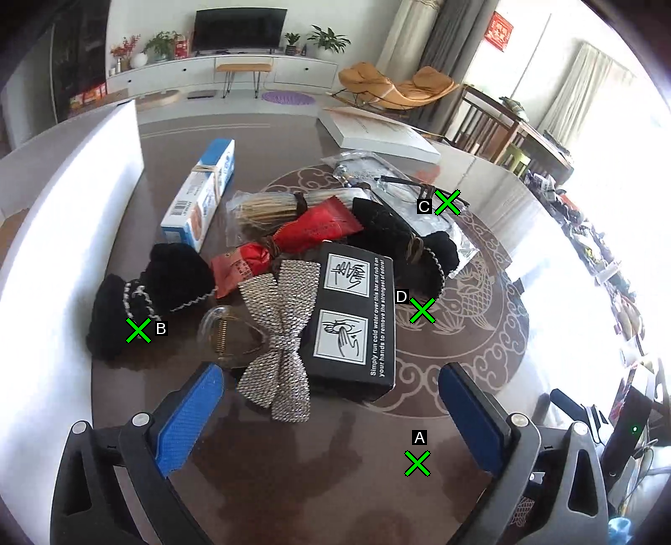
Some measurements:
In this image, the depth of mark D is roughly 8.2 in.
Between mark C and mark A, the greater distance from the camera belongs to mark C.
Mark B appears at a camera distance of 4.8 in.
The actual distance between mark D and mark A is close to 4.9 in.
